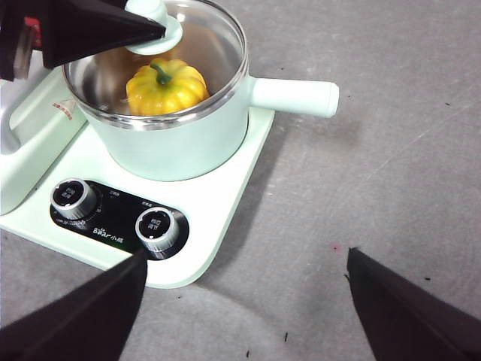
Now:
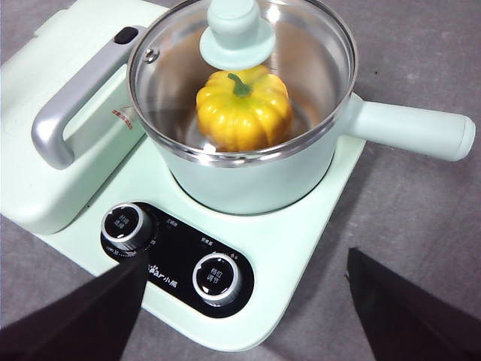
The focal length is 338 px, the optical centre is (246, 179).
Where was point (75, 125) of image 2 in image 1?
[19, 117]
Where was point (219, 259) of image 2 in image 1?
[157, 211]
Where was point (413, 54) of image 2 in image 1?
[310, 52]
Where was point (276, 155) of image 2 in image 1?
[192, 115]
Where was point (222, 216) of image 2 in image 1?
[158, 183]
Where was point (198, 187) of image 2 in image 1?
[134, 156]
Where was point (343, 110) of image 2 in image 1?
[241, 84]
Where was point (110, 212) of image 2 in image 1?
[57, 187]
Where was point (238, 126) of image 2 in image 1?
[163, 107]
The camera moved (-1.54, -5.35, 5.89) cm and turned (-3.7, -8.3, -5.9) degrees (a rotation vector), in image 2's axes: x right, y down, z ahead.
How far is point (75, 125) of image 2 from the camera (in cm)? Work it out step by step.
Match in image 1: (19, 117)
Lens distortion: small
Corrected for the turn = (19, 117) rotated by (3.7, 8.3, 5.9) degrees = (89, 81)
Parallax in y = 81 − 125 = -44 px
Pixels from centre = 81 − 179 = -98 px
Depth = (focal length × move down − pixels from centre × move ahead) / parallax = (338 × (-5.35) − (-98) × 5.89) / (-44) = (-1808.3 − (-577.22)) / (-44) = -1231.08 / (-44) = 28.0 cm
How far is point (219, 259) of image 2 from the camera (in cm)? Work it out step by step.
Match in image 1: (157, 211)
Lens distortion: small
Corrected for the turn = (157, 211) rotated by (3.7, 8.3, 5.9) degrees = (206, 182)
Parallax in y = 182 − 259 = -77 px
Pixels from centre = 182 − 179 = 3 px
Depth = (focal length × move down − pixels from centre × move ahead) / parallax = (338 × (-5.35) − 3 × 5.89) / (-77) = (-1808.3 − 17.67) / (-77) = -1825.97 / (-77) = 23.7 cm
